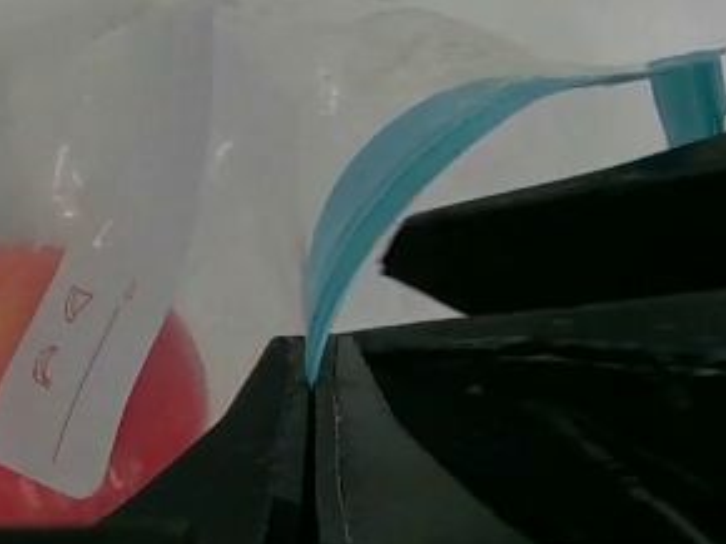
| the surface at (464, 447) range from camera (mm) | 145 |
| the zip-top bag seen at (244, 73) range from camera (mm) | 337 |
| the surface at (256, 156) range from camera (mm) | 338 |
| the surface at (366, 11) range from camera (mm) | 374 |
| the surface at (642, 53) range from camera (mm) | 487 |
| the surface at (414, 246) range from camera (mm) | 183 |
